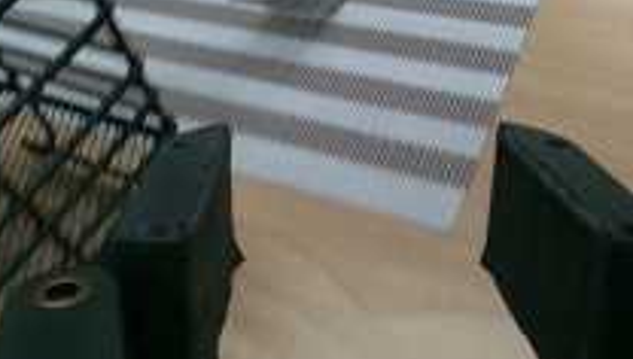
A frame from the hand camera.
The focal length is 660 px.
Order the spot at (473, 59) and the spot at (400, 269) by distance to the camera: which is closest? spot at (400, 269)
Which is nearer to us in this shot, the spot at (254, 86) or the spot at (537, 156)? spot at (537, 156)
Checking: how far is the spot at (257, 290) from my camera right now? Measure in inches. 7.1
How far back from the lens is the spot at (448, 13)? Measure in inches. 9.1
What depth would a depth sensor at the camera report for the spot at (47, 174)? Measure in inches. 5.8
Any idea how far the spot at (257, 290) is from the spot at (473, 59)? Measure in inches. 4.1
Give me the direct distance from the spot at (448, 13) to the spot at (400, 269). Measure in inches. 4.0
